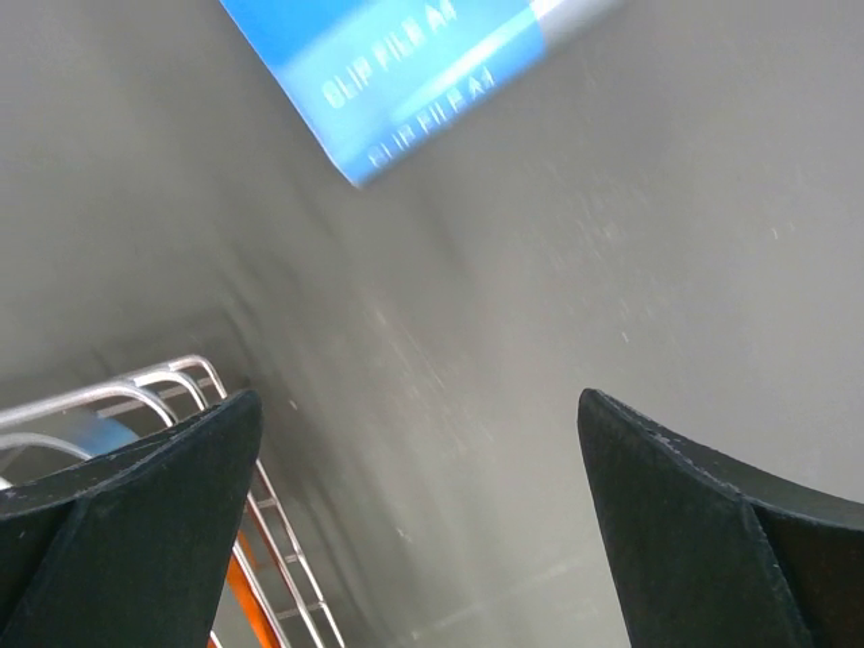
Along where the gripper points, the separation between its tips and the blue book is 10.4 centimetres.
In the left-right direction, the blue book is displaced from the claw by 1.4 centimetres to the left.
